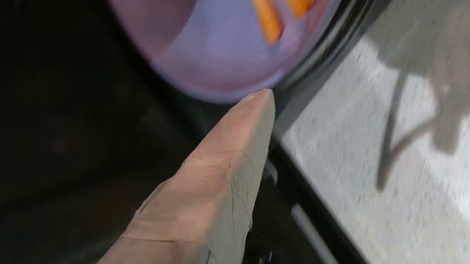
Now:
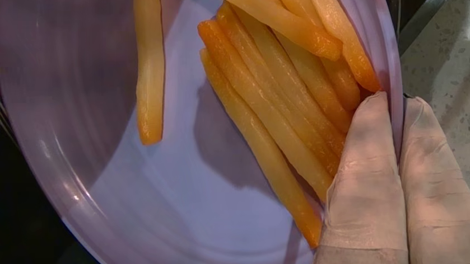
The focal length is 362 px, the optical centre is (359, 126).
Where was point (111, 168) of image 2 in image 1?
[183, 33]
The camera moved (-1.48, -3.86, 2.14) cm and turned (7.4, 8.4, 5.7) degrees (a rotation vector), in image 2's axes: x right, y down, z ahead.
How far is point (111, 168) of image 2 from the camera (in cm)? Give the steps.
In image 1: (183, 33)
Lens distortion: small
With the camera's turn undone = (183, 33) rotated by (-7.4, -8.4, -5.7) degrees = (110, 97)
Shift in y = 97 − 168 = -71 px
Pixels from centre = 97 − 126 = -29 px
Depth = (focal length × move down − pixels from centre × move ahead) ÷ shift = (362 × (-3.86) − (-29) × 2.14) ÷ (-71) = (-1397.32 − (-62.06)) ÷ (-71) = -1335.26 ÷ (-71) = 18.8 cm
